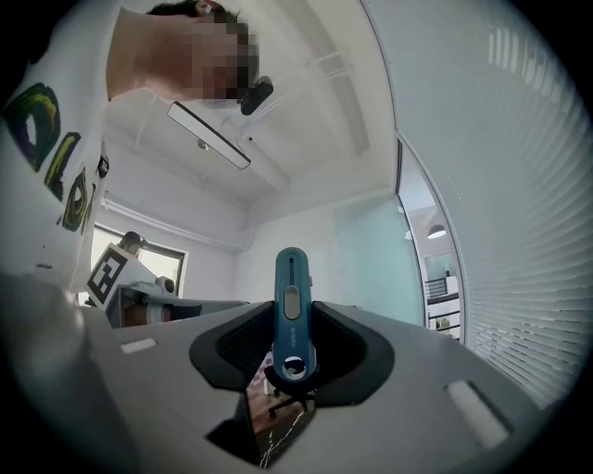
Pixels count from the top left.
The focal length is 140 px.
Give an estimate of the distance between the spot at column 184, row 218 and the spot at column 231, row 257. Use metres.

Roughly 1.281 metres in a straight line.

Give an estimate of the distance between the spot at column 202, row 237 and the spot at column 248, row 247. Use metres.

Roughly 0.933 metres in a straight line.

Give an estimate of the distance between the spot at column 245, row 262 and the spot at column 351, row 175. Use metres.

Roughly 2.566 metres in a straight line.

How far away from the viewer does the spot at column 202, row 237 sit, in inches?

Somewhere near 84.7 inches.

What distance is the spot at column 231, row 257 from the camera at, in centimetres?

About 292.2 centimetres.

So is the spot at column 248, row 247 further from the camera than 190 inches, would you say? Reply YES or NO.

NO

